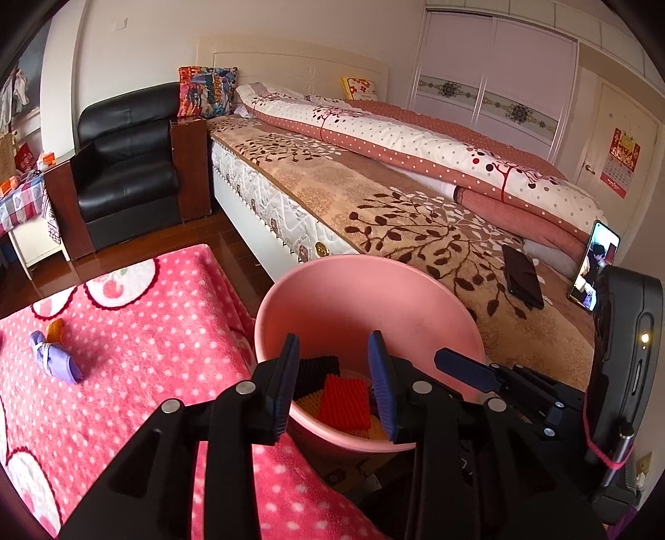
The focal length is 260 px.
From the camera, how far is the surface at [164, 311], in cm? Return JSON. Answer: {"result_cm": 23.6}
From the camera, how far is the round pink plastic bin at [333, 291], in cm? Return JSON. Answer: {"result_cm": 31.0}
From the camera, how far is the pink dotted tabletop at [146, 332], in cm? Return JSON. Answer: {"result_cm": 21.2}
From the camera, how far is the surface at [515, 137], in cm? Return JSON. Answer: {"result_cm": 166.9}
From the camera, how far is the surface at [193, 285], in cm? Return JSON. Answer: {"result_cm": 26.4}
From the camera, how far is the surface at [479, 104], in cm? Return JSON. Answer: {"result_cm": 181.3}
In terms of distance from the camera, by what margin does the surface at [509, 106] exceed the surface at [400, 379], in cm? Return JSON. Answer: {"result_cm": 148.1}
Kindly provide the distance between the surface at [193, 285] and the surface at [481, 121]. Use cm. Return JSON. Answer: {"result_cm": 274.8}
